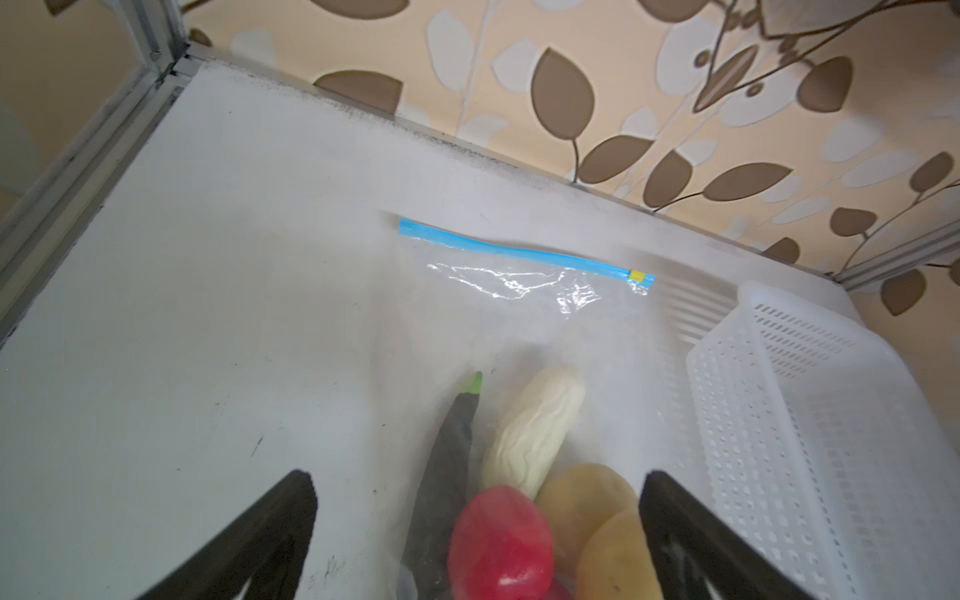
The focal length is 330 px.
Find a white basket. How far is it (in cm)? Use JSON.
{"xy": [835, 463], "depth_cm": 39.7}
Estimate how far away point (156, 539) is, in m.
0.184
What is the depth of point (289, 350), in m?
0.251
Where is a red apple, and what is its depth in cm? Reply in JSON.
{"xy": [501, 542], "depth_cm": 17.1}
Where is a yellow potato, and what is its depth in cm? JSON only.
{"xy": [578, 501], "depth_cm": 23.0}
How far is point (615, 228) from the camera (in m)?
0.472
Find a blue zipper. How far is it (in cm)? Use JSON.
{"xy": [411, 230], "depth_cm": 32.6}
